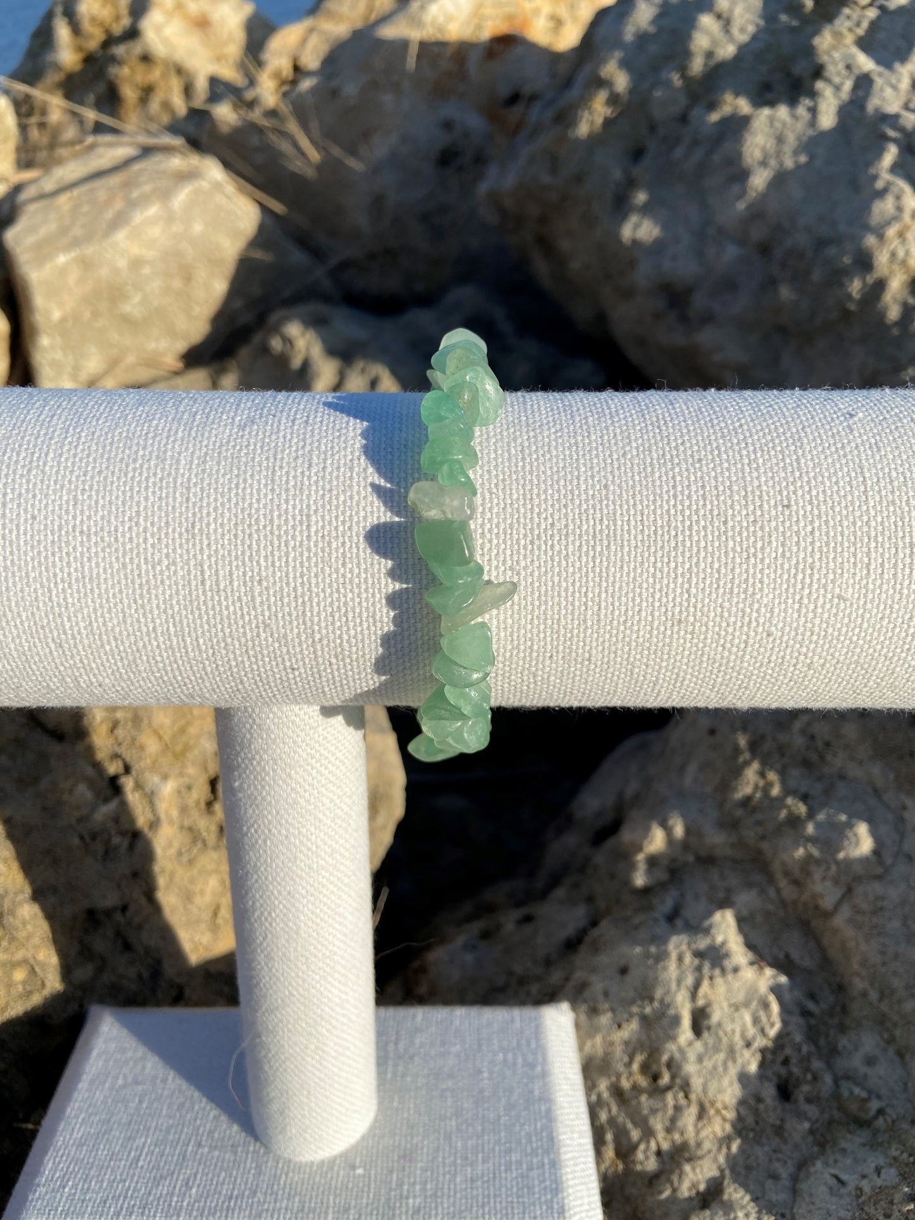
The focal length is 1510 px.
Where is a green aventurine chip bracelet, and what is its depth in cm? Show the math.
Pixel: (455, 551)
Edges: (451, 755), (459, 327)
Span in the image = √((459 - 451)² + (755 - 327)²) = 428 px
Physical span ≈ 6.5 cm
Distance from the camera = focal length × physical span / span in the image = 1510 × 6.5 / 428 = 22.9 cm
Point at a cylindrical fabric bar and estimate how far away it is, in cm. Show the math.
Pixel: (300, 922)
Edges: (289, 706), (318, 1157)
Span in the image = √((318 - 289)² + (1157 - 706)²) = 452 px
Physical span ≈ 8.1 cm
Distance from the camera = focal length × physical span / span in the image = 1510 × 8.1 / 452 = 27.1 cm
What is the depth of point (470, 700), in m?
0.233
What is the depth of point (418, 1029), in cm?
31.2
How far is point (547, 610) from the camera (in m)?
0.232
